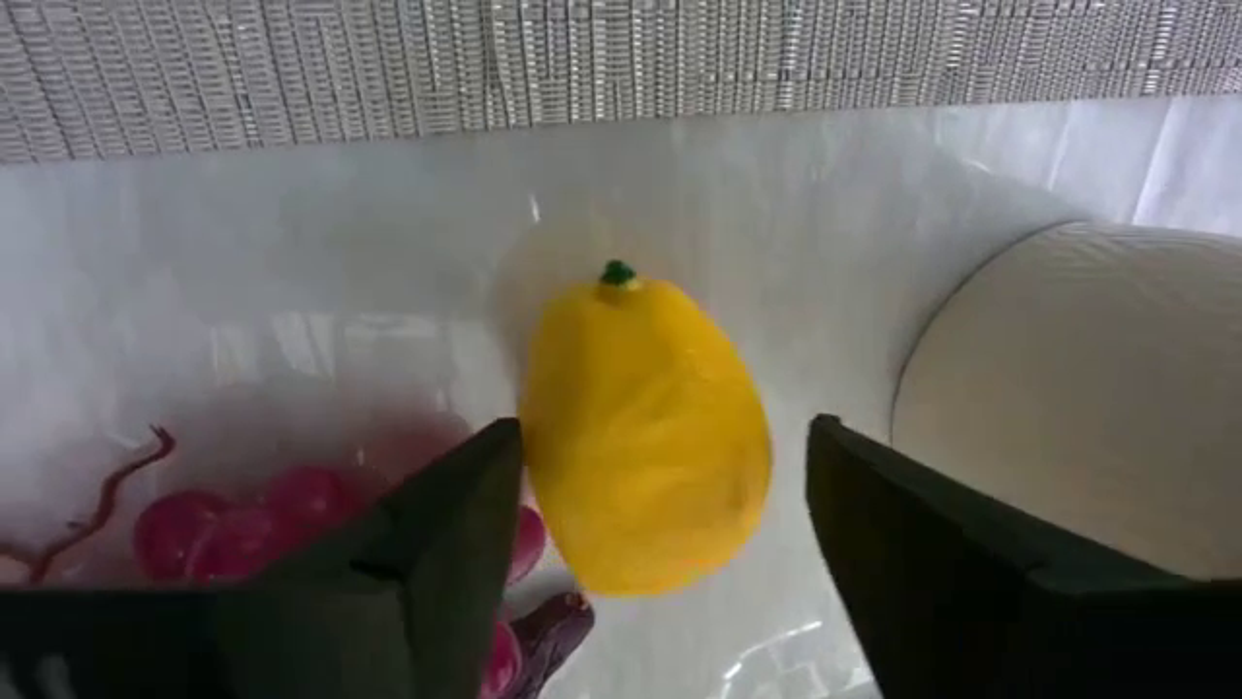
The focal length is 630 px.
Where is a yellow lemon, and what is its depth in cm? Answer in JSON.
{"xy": [645, 426], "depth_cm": 10.1}
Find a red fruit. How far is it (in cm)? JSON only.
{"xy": [175, 521], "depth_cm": 12.1}
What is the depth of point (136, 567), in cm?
13.2
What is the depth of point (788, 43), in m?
0.129
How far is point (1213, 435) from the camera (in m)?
0.099
